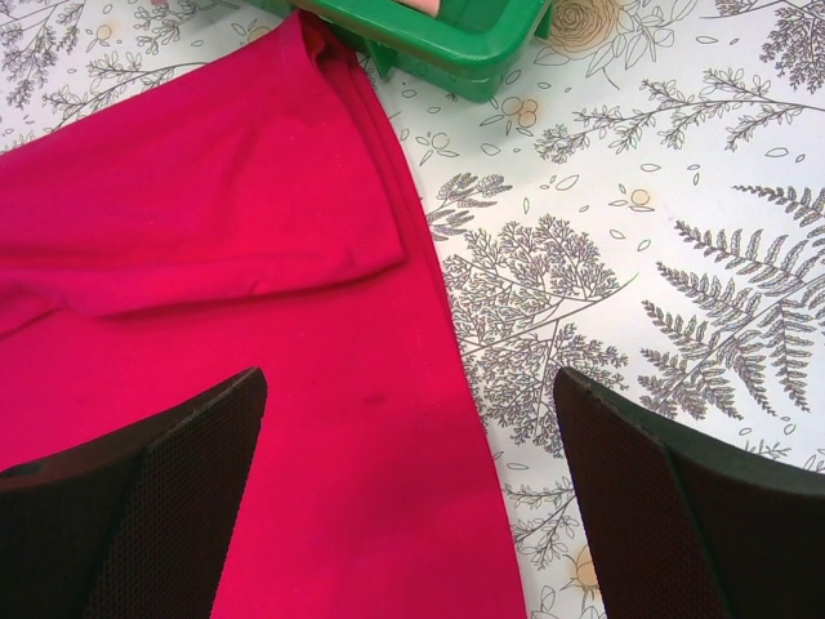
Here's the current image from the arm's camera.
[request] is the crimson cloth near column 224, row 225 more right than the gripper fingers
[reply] no
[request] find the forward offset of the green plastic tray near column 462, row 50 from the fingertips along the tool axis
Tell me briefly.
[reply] Roughly 4.1 in.
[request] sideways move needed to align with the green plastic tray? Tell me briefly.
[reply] Probably 0.7 in right.
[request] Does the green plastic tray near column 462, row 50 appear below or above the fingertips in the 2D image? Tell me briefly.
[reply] In the 2D image, the green plastic tray near column 462, row 50 is above the fingertips.
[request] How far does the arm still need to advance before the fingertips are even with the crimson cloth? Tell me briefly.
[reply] About 4.4 in, forward only.
